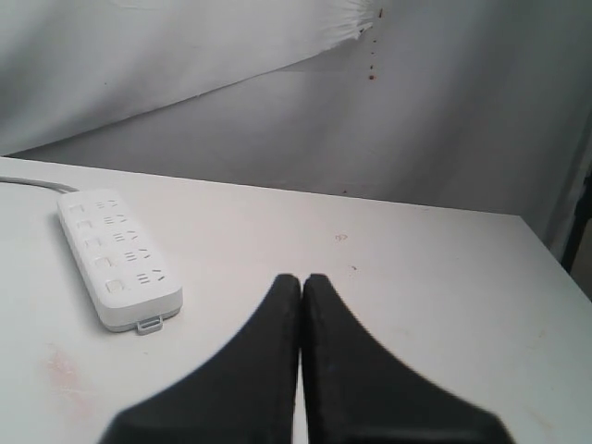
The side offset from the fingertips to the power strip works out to 17.6 centimetres to the left.
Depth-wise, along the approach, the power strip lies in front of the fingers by 31.0 centimetres.
